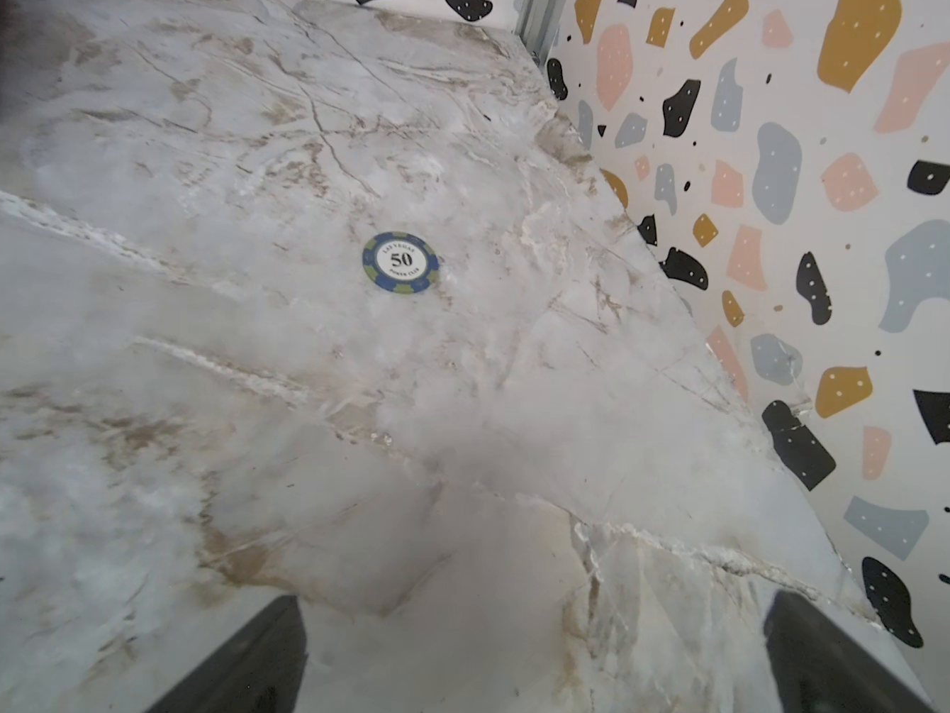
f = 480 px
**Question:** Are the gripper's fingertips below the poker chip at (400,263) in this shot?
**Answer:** yes

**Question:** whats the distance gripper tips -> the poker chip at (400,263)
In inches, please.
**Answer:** roughly 8 inches

